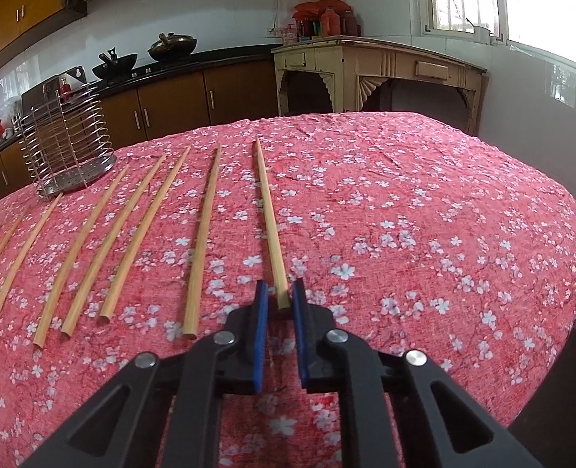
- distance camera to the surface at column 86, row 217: 19.5 cm
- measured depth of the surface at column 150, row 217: 18.4 cm
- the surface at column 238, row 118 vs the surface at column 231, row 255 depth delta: 118.5 cm
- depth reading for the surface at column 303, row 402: 8.7 cm
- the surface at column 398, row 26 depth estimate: 108.0 cm
